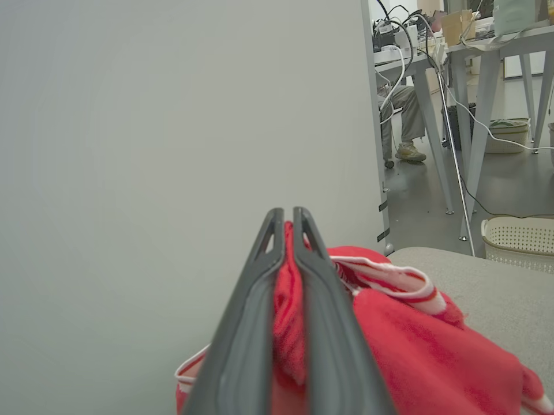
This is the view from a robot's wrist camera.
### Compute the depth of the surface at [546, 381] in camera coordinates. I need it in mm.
337 millimetres, roughly.

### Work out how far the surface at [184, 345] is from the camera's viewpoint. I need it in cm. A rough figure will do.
54 centimetres, roughly.

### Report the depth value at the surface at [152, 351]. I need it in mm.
The camera is 504 millimetres from the surface at [152, 351].

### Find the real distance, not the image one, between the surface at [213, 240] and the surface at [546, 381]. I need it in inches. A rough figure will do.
That's roughly 20 inches.

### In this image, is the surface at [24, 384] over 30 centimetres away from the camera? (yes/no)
Yes

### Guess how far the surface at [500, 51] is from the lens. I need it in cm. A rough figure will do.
108 centimetres.

